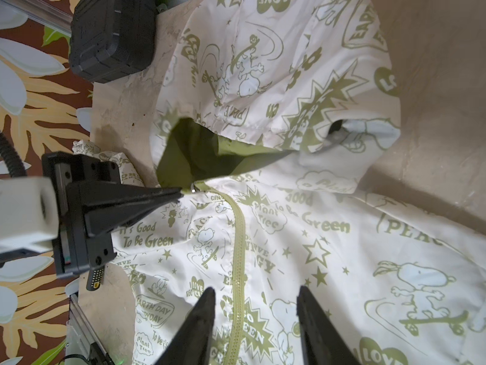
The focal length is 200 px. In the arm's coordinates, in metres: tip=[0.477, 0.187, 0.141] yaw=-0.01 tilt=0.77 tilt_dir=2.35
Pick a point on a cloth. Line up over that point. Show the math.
Cloth: pixel (278, 79)
Where the gripper would land: (325, 246)
Offset right in the picture ≈ -0.032 m
Offset up in the picture ≈ 0.145 m
Picture right, in the arm's axes = (cos(yaw), sin(yaw)) = (cos(-0.01), sin(-0.01)) = (1.000, -0.010)
Picture up, in the arm's axes = (-sin(yaw), cos(yaw)) = (0.010, 1.000)
Move = offset right × picture right + offset up × picture up = -0.032 × (1.000, -0.010) + 0.145 × (0.010, 1.000) = (-0.031, 0.145) m
New position = tip + move = (0.477, 0.187) + (-0.031, 0.145) = (0.446, 0.332) m
Distance to move = √((-0.031)² + 0.145²) = 0.148 m
Already lined up (within 0.02 m)? 0.148 ≥ 0.02, so no
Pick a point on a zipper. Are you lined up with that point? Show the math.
Zipper: pixel (232, 354)
Where the gripper would land: (325, 246)
Offset right in the picture ≈ -0.115 m
Offset up in the picture ≈ -0.139 m
Picture right, in the arm's axes = (cos(yaw), sin(yaw)) = (cos(-0.01), sin(-0.01)) = (1.000, -0.010)
Picture up, in the arm's axes = (-sin(yaw), cos(yaw)) = (0.010, 1.000)
Move = offset right × picture right + offset up × picture up = -0.115 × (1.000, -0.010) + (-0.139) × (0.010, 1.000) = (-0.116, -0.138) m
New position = tip + move = (0.477, 0.187) + (-0.116, -0.138) = (0.361, 0.049) m
Distance to move = √((-0.116)² + (-0.138)²) = 0.180 m
Lined up (within 0.02 m)? 0.180 ≥ 0.02, so no
